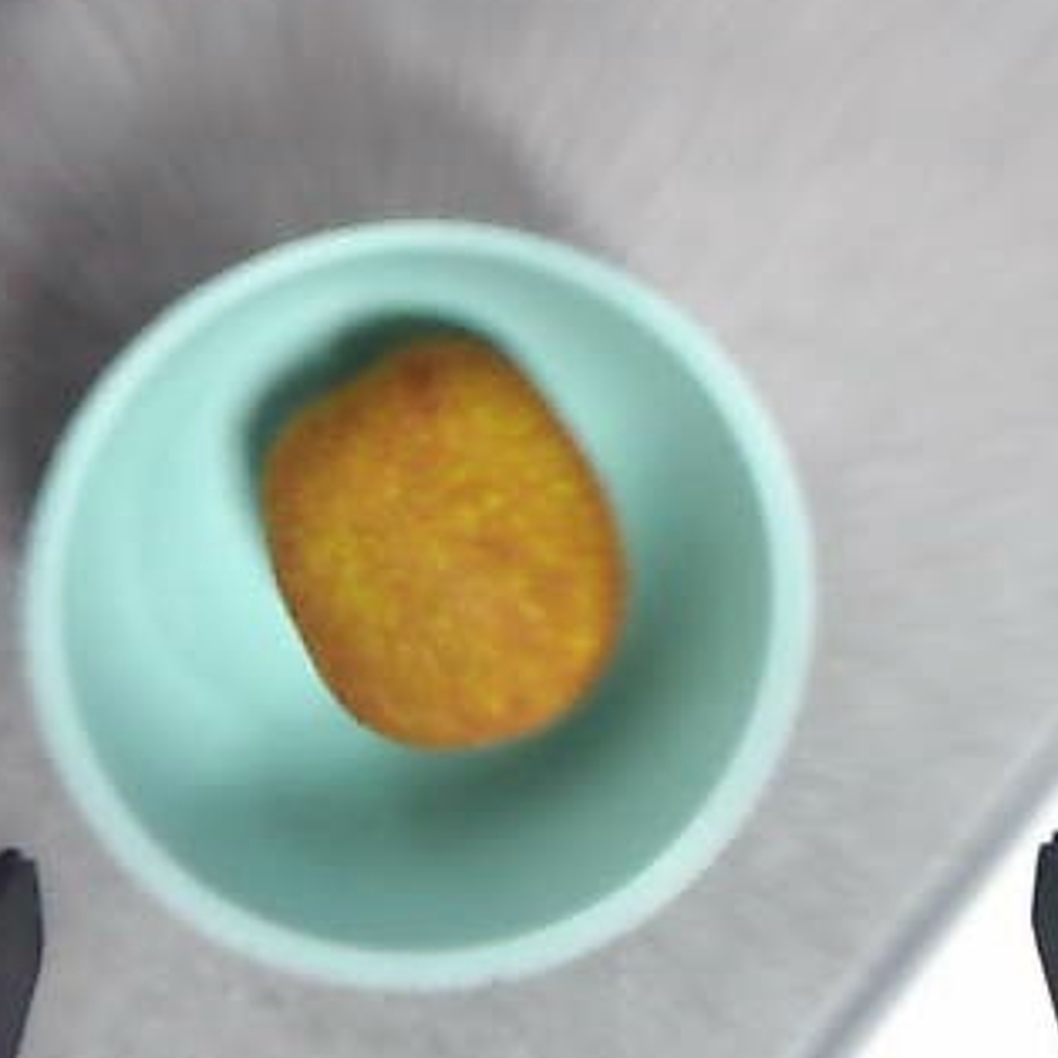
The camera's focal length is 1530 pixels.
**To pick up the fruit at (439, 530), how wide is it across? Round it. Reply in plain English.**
I'd estimate 6 cm.

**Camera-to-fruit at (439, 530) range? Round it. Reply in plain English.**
The fruit at (439, 530) sits about 25 cm away.

